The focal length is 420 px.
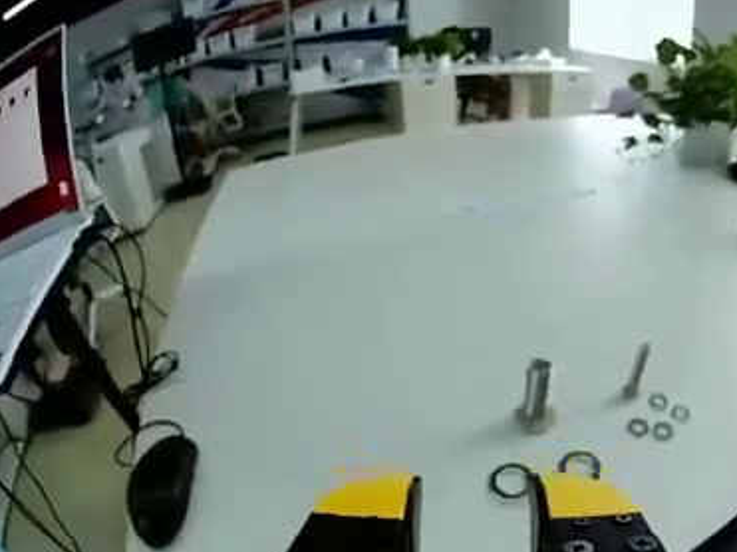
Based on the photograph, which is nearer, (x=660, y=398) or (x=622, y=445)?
(x=622, y=445)

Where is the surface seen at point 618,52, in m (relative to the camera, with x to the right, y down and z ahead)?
(2.125, -2.091, 2.930)

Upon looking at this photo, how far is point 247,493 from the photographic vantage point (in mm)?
313

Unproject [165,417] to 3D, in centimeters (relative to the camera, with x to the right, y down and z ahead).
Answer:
(-22.6, 14.5, 39.9)

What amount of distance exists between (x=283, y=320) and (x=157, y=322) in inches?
71.27

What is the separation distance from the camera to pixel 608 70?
3.116 metres

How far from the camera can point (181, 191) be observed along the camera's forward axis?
372.9 cm

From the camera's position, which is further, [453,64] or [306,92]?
[453,64]

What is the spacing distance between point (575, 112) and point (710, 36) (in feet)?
4.551

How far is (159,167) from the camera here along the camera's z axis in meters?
3.594

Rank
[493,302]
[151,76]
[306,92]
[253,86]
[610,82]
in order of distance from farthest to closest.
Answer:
1. [253,86]
2. [151,76]
3. [610,82]
4. [306,92]
5. [493,302]

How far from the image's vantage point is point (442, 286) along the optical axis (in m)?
0.510

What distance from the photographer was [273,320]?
51.1 centimetres

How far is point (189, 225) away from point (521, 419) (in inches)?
124.36

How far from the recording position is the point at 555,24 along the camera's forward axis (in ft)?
12.325

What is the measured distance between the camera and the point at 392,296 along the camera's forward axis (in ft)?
1.669

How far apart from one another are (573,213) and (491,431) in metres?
0.449

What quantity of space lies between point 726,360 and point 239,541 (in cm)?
48.9

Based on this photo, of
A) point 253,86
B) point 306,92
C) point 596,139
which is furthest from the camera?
point 253,86

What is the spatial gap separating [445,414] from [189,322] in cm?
37.2

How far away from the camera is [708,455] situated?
23.7 centimetres

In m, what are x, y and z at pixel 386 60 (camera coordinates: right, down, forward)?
(0.067, -1.763, 3.156)
